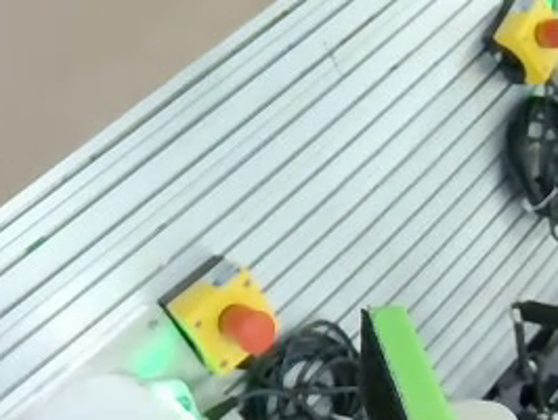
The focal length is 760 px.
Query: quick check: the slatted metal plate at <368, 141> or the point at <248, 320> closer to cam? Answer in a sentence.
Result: Looking at the slatted metal plate at <368, 141> and the point at <248, 320>, the camera sits closer to the point at <248, 320>.
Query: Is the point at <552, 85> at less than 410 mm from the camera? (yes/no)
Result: No
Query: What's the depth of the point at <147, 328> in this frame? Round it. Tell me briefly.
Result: The depth of the point at <147, 328> is 69 cm.
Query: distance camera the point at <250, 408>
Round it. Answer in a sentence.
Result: Measured from the camera, the point at <250, 408> is 74 cm away.
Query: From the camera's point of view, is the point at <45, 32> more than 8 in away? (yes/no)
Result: Yes
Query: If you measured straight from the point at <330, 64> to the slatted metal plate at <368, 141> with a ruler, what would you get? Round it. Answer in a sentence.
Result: Taking depth into account, the point at <330, 64> and the slatted metal plate at <368, 141> are 9 cm apart.
